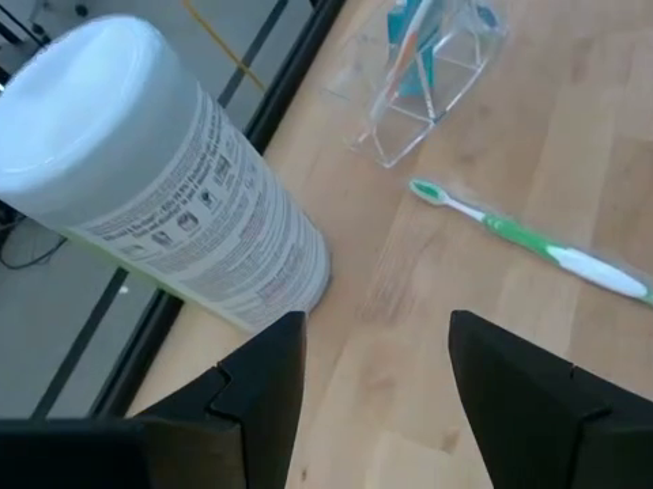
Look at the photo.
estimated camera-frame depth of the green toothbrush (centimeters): 29.3
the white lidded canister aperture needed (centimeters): 9.5
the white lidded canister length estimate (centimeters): 22.0
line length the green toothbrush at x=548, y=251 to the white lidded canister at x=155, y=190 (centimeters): 24.5
